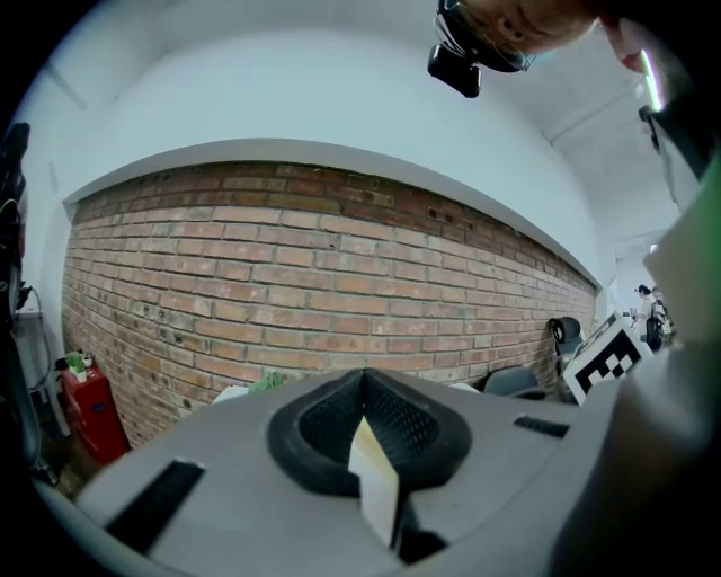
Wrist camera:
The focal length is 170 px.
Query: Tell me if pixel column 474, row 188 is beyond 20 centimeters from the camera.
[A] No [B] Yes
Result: [B]
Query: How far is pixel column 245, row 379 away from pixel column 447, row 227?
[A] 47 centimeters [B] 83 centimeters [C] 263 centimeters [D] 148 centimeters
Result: [B]
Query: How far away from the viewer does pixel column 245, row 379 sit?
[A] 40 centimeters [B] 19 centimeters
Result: [A]
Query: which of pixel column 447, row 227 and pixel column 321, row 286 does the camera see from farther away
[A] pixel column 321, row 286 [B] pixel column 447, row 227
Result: [B]
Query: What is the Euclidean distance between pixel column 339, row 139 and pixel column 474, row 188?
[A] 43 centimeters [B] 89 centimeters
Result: [A]
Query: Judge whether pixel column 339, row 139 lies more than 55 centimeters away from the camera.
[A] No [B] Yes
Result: [A]
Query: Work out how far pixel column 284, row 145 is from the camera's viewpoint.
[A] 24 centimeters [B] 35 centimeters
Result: [B]
